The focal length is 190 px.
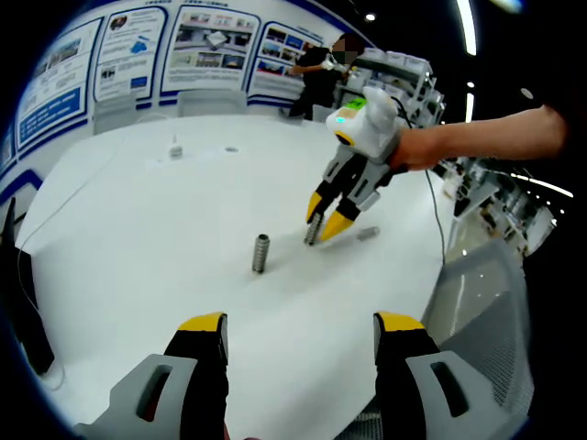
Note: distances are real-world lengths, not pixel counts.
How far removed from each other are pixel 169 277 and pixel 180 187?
20.4cm

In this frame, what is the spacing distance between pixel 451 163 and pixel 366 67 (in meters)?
4.555

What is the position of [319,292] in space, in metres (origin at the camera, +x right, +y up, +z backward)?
(0.028, -0.086, -0.234)

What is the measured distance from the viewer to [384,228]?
0.393 meters

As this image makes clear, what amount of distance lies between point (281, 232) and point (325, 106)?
5.167 ft

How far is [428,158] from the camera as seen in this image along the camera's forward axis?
206 millimetres

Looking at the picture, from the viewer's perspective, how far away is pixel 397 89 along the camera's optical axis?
1814 millimetres

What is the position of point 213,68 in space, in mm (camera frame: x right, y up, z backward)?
(-881, 1644, -1405)

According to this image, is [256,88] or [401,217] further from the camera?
[256,88]

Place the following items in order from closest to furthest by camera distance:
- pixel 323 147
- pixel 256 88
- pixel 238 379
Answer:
1. pixel 238 379
2. pixel 323 147
3. pixel 256 88

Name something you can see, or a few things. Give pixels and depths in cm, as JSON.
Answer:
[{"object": "sprung pin", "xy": [261, 254], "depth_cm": 21.0}, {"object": "bare pin", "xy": [311, 231], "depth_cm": 28.1}, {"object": "loose spring", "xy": [367, 233], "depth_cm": 34.3}]

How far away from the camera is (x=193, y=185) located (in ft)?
1.112

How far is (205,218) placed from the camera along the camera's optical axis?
0.921ft

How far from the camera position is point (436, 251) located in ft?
1.253

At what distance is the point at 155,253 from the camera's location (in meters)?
0.206

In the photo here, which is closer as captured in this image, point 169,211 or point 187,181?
point 169,211

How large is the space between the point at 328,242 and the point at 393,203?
1.066 ft

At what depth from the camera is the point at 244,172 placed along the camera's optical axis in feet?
1.388
